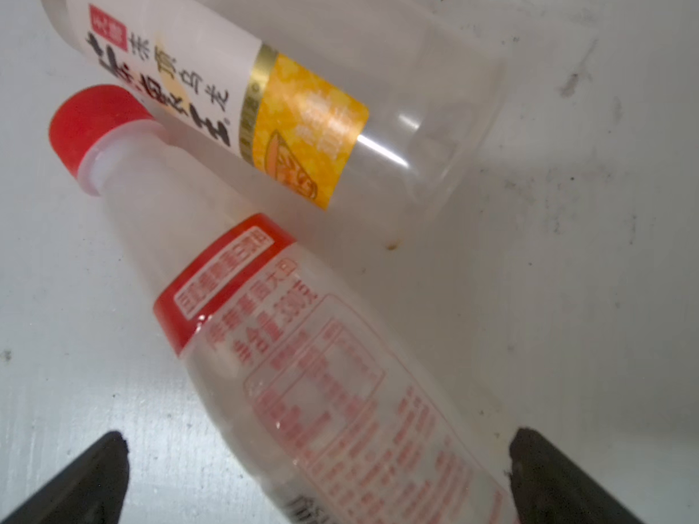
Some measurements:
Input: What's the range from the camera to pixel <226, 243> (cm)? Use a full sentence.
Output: The camera is separated from pixel <226, 243> by 9.4 cm.
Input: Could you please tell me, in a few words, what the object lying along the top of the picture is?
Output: A clear plastic bottle
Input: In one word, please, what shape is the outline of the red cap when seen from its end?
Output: Round
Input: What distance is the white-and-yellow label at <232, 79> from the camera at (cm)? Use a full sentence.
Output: From the viewpoint of this photo, the white-and-yellow label at <232, 79> is 8.7 cm away.
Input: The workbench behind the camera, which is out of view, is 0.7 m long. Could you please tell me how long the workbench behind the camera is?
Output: The workbench is 0.7 m long.
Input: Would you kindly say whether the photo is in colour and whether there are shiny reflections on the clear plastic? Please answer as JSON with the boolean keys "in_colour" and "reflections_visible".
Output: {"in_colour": true, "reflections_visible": true}
